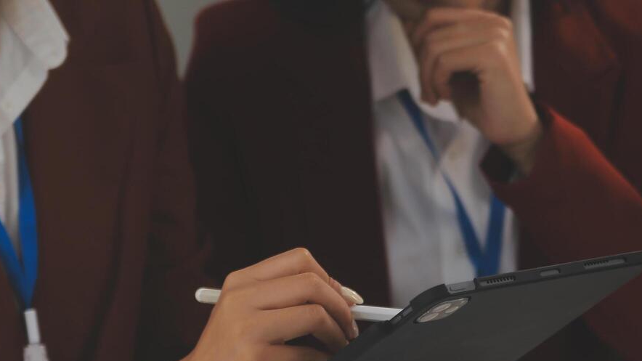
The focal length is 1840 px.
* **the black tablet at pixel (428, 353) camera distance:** 106cm
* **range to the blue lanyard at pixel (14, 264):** 131cm
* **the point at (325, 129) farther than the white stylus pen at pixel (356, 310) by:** 45cm
